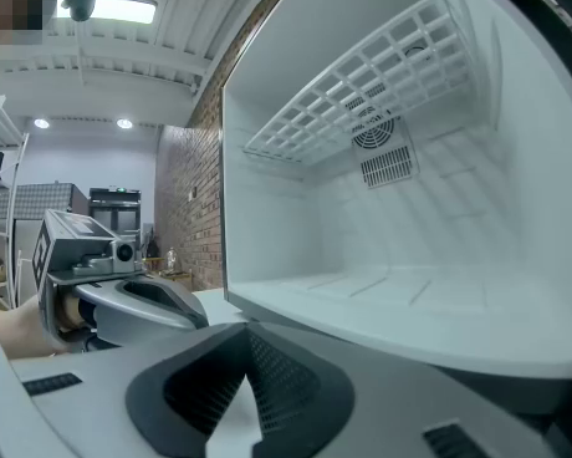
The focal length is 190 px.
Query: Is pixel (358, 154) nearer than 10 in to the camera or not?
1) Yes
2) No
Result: 2
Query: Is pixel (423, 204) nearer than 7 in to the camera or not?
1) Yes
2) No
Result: 2
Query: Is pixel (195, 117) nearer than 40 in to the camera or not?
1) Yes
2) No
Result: 2
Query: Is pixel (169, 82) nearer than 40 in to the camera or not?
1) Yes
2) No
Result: 2
